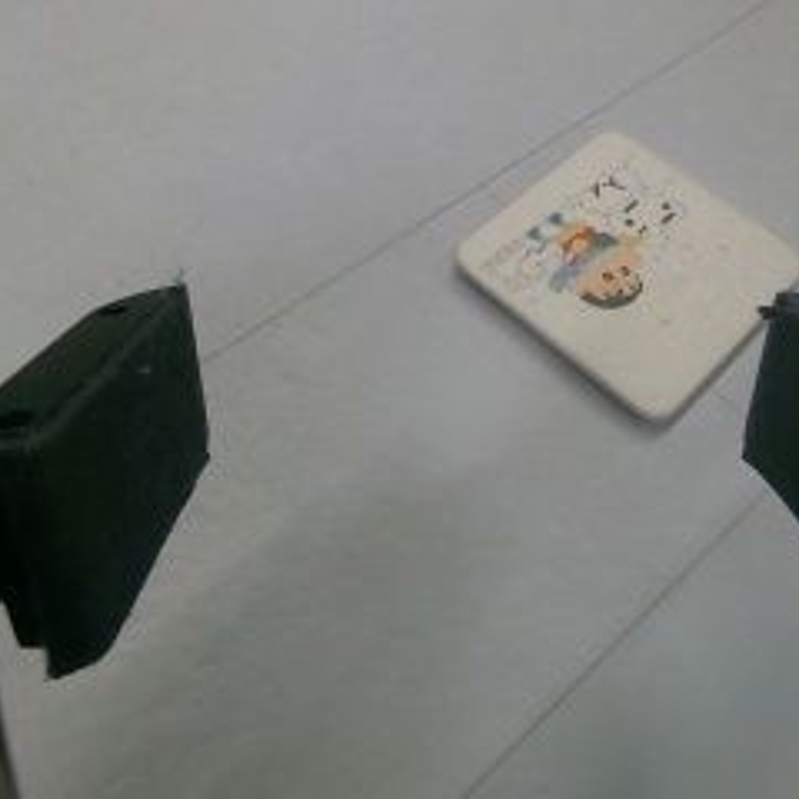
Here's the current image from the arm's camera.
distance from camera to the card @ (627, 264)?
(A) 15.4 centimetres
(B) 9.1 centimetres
(A) 15.4 centimetres
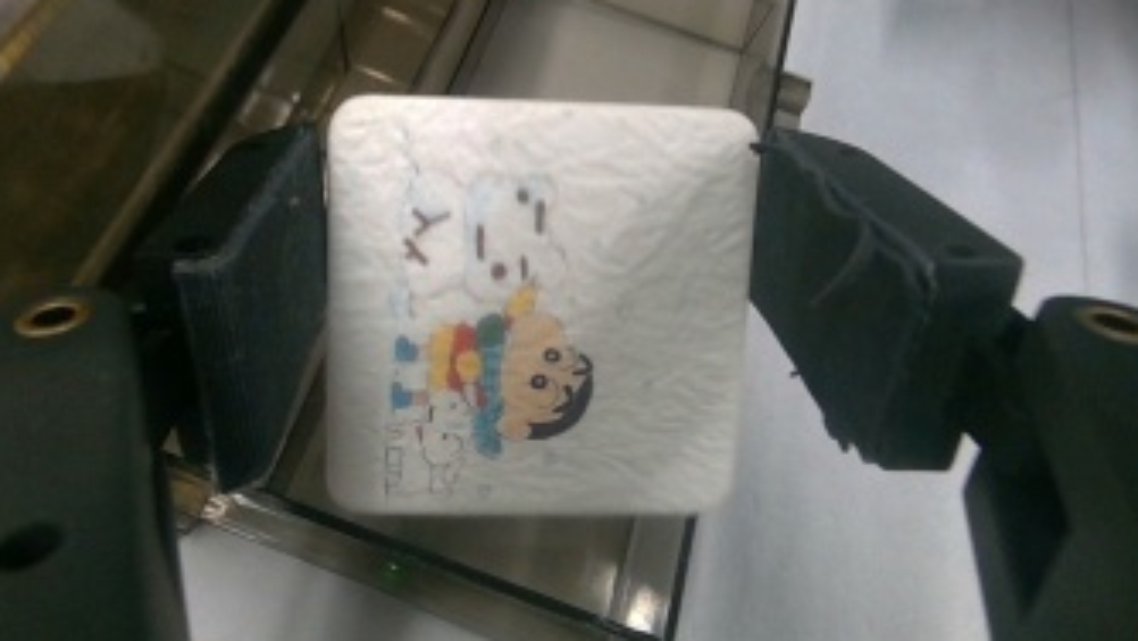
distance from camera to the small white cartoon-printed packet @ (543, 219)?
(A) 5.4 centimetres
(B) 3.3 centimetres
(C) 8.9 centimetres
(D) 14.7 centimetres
(C) 8.9 centimetres
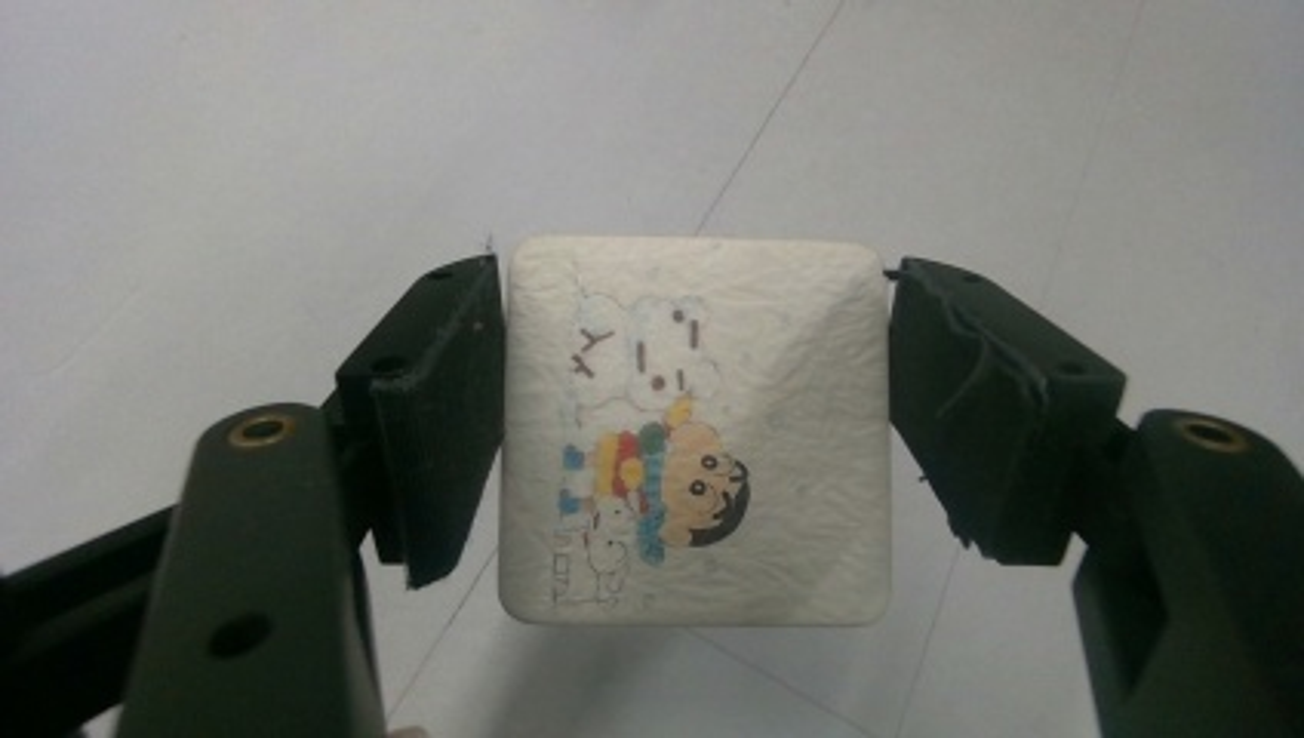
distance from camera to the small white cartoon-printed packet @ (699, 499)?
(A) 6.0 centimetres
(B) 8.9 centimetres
(B) 8.9 centimetres
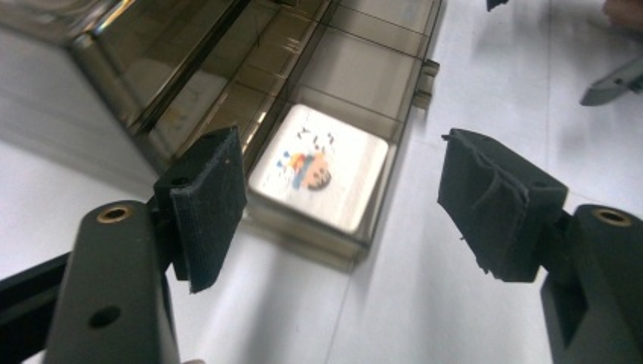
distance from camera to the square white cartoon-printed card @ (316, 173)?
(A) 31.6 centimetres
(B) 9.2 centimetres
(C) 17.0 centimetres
(C) 17.0 centimetres
